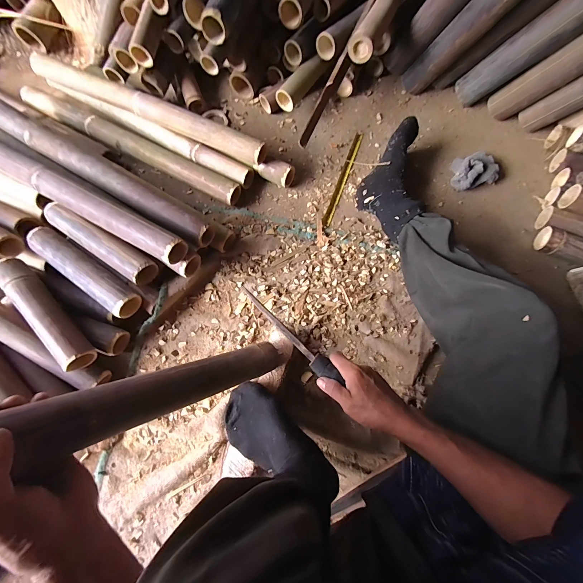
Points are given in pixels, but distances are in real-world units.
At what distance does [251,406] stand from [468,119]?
3.030ft

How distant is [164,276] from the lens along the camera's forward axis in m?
0.615

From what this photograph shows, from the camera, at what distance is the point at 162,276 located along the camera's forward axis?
0.613 meters

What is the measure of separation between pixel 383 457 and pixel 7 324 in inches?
30.16

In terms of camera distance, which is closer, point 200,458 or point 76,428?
point 76,428

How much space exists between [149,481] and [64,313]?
0.365m

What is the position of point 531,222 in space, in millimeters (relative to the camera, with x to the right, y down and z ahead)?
(589, -169, 701)

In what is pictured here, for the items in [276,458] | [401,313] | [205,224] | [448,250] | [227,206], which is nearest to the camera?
[276,458]

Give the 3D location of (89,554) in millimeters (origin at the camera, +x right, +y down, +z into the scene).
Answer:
(-180, 234, 254)

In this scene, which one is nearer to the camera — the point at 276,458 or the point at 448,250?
the point at 276,458

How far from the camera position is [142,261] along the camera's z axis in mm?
568

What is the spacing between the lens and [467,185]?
71.2cm

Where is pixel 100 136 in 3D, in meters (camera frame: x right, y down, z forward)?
(-0.486, -0.393, 0.726)

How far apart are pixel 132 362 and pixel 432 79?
1018mm

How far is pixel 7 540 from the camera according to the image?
0.211 meters

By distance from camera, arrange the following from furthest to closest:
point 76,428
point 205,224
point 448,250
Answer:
point 205,224
point 448,250
point 76,428

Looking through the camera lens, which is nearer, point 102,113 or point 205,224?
point 205,224

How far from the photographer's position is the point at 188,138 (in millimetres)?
706

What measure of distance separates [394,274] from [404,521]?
0.464 meters

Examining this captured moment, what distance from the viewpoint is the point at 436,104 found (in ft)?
2.660

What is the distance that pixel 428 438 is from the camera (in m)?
0.370

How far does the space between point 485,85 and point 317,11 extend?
1.513ft

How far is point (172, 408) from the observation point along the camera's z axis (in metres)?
0.360
